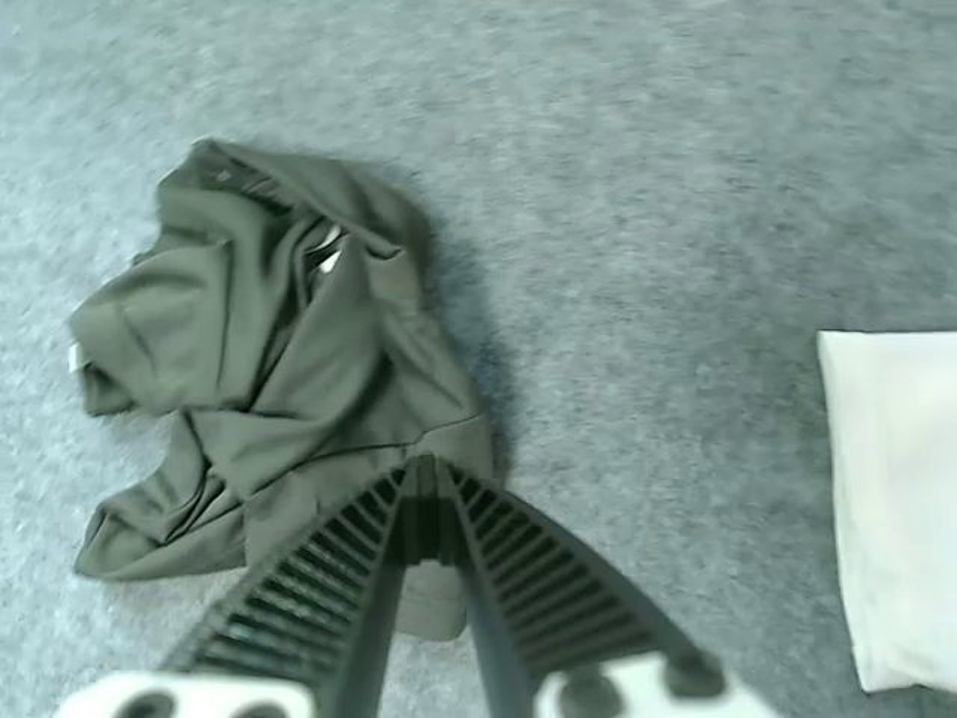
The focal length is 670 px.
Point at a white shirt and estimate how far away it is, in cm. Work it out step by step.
Position in the image: (896, 510)
Opposite edges: (887, 334), (887, 688)
Apparent size = 688 - 334 = 354 px
Actual size ≈ 14.5 cm
Distance = focal length × actual size / apparent size = 670 × 14.5 / 354 = 27.4 cm
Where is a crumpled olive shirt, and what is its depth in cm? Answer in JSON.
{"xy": [271, 361], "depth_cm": 29.2}
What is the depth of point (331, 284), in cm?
29.6
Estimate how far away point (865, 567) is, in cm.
27.8
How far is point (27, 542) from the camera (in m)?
0.332
